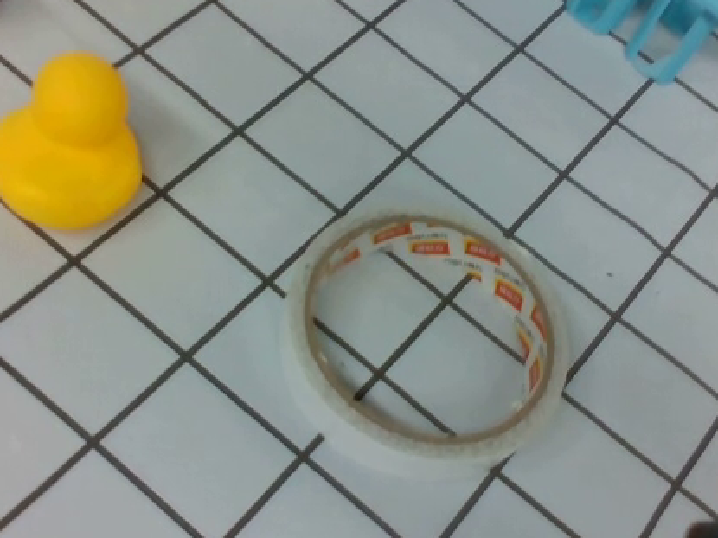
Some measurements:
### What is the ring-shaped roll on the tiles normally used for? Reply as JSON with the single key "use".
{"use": "sticking things together"}

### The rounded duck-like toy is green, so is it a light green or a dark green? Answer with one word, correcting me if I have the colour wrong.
Yellow

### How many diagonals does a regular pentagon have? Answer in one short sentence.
A regular pentagon has five diagonals.

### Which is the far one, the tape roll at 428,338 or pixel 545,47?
Pixel 545,47.

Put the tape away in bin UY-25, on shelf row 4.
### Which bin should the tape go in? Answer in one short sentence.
The tape should go in bin UY-25.

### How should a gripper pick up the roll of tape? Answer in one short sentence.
Grip it gently across the wall of the ring, with one finger inside and one outside.

